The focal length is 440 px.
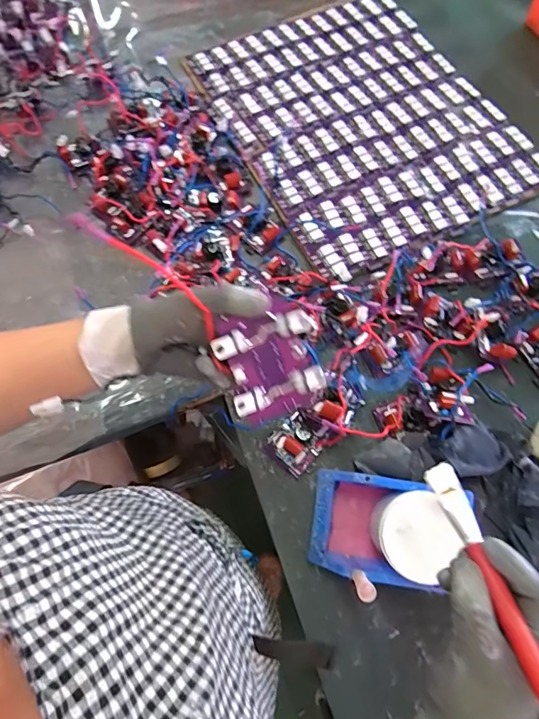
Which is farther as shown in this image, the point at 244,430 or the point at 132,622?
the point at 244,430

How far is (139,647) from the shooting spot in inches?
9.13

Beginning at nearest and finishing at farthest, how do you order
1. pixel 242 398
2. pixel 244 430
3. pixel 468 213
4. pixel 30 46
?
pixel 242 398
pixel 244 430
pixel 468 213
pixel 30 46

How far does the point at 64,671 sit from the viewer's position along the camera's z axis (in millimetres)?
190

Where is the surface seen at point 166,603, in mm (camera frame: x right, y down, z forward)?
(-66, 155, 279)

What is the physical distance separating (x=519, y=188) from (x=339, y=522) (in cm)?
65.6

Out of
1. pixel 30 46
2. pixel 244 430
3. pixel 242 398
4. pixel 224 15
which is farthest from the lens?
pixel 224 15

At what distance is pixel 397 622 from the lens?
21.46 inches

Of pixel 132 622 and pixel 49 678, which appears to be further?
pixel 132 622

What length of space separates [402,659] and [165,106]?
3.323ft

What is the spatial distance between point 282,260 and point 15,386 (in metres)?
0.479

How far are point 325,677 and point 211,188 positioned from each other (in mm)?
773

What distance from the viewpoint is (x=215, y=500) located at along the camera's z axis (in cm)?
109.9

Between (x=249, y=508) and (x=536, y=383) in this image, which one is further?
(x=249, y=508)

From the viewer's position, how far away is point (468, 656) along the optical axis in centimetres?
29.1

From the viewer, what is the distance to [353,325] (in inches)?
26.55

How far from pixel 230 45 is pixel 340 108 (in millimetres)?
295

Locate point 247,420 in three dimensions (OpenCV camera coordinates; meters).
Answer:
(-0.032, 0.090, 0.645)

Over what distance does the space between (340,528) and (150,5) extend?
1.277 metres

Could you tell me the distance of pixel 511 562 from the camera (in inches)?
12.15

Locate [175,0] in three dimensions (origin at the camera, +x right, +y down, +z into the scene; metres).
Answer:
(-0.232, -0.887, 1.081)

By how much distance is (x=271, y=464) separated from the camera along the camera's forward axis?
0.626 meters

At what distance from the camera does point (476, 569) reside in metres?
0.312
